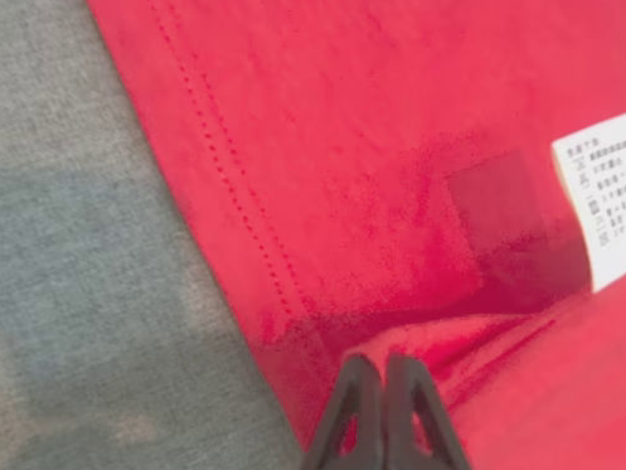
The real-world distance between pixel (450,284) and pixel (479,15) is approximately 2.8 in.
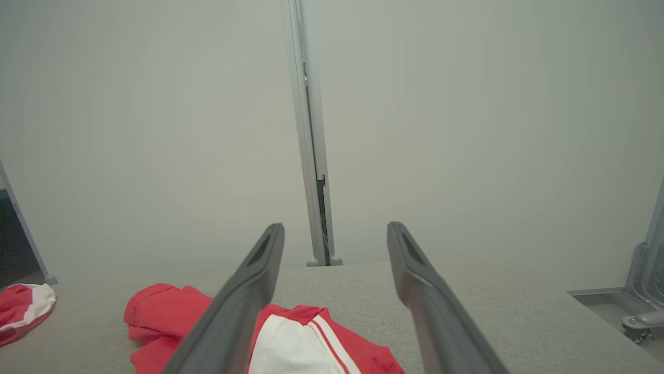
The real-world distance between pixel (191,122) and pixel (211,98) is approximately 3.5 in.
